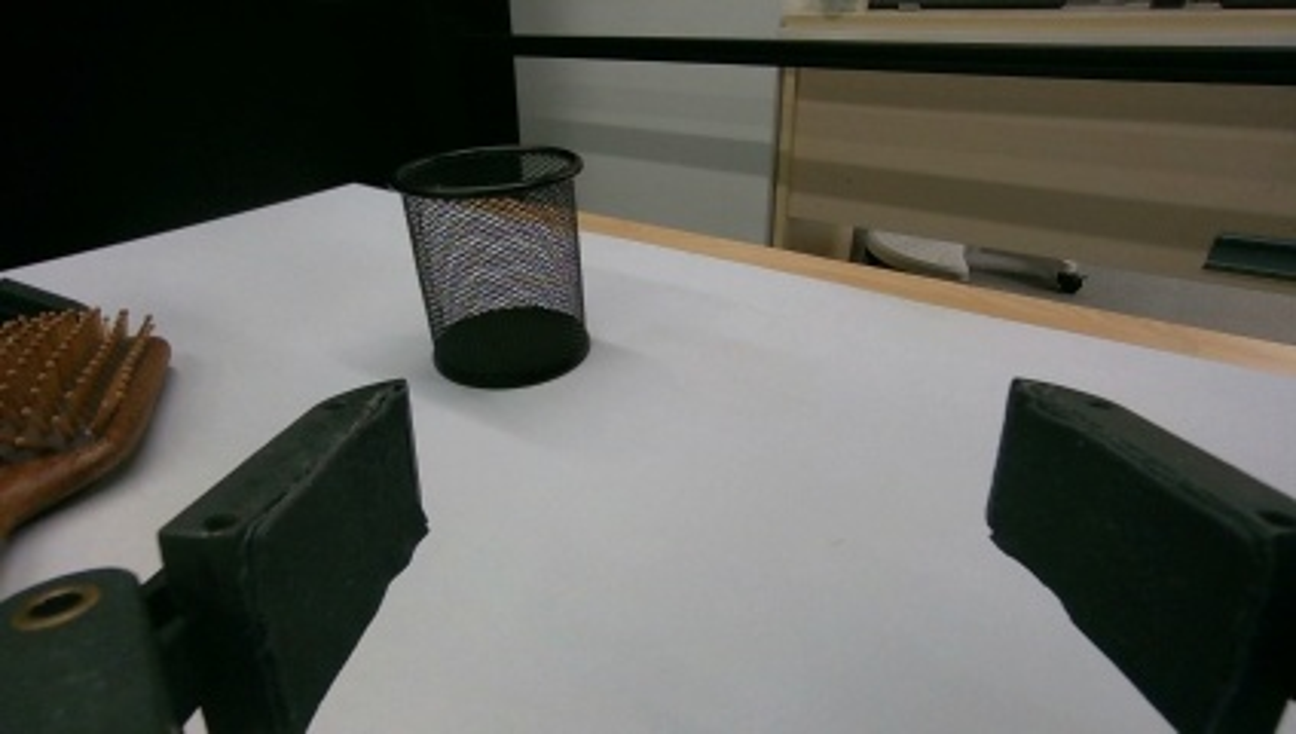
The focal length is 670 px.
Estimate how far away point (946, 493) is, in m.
0.250
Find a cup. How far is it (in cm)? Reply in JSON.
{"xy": [493, 267], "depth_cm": 29.8}
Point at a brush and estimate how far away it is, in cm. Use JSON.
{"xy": [71, 399], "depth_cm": 26.7}
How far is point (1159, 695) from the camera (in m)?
0.071
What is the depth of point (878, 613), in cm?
20.4
